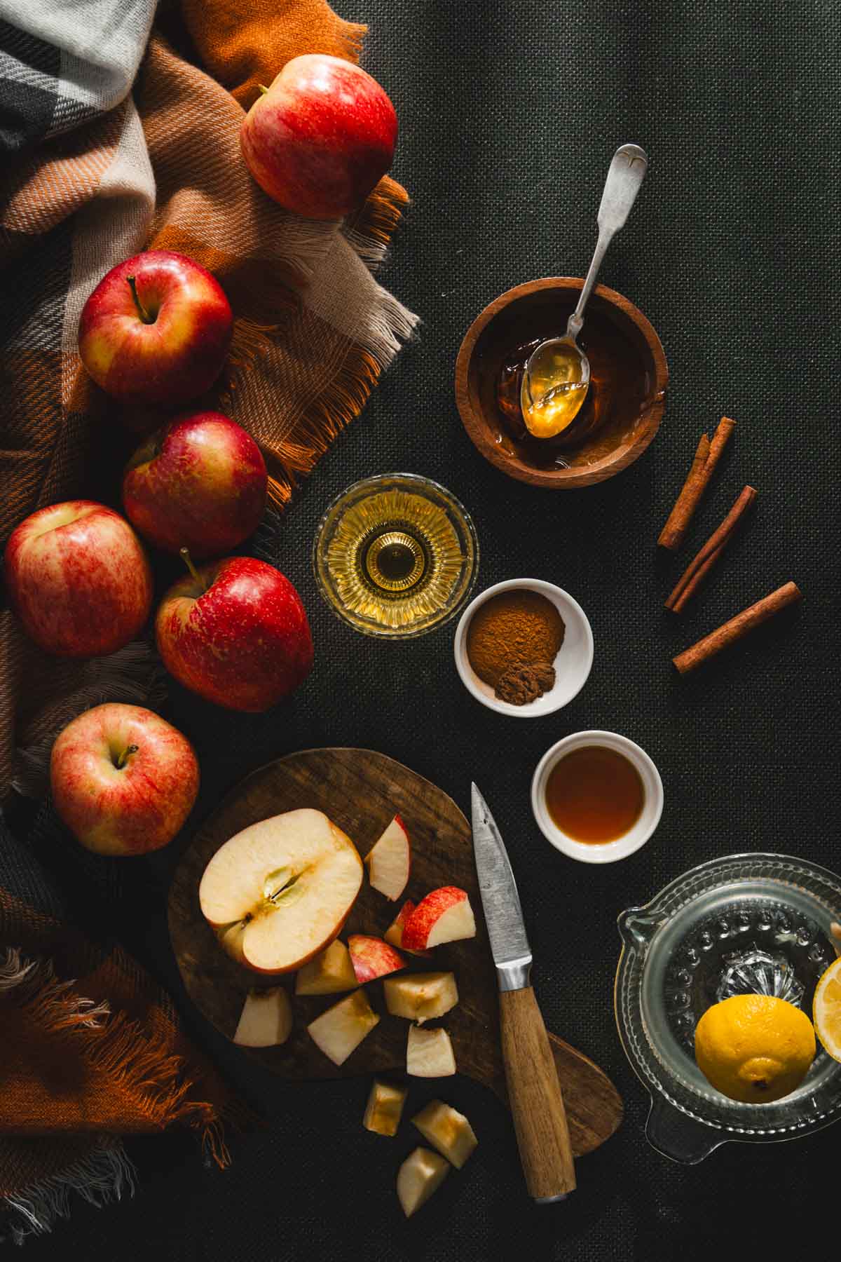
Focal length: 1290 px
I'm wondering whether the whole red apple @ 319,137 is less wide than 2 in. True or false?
False.
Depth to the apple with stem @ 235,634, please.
~22.9 in.
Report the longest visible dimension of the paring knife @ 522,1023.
~8.0 in.
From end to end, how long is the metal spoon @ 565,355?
~5.8 in.
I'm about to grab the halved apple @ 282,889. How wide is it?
~3.1 in.
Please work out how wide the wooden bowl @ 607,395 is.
~4.1 in.
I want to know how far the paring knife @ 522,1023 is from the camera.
~24.4 in.
